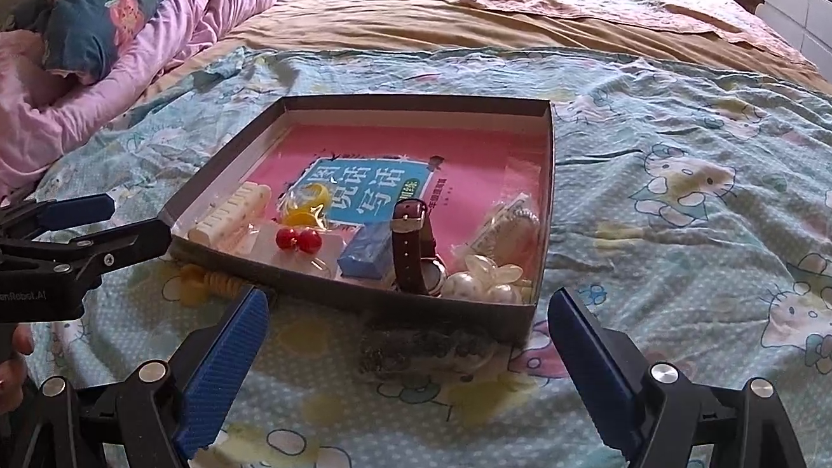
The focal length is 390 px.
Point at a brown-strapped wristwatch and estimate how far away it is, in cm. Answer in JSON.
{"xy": [419, 270], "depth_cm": 19.8}
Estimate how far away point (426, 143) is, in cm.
37.5
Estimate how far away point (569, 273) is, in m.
0.24
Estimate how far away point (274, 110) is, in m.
0.42
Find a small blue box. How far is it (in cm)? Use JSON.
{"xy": [367, 259], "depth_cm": 23.0}
